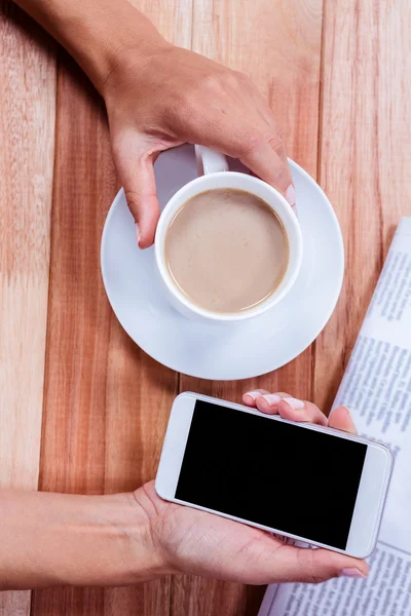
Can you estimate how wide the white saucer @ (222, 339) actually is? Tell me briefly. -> Something like 5.9 in.
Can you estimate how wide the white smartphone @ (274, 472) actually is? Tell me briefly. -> Something like 2.6 in.
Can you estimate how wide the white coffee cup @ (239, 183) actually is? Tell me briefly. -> Something like 3.4 in.
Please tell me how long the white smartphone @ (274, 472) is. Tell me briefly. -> 5.4 in or so.
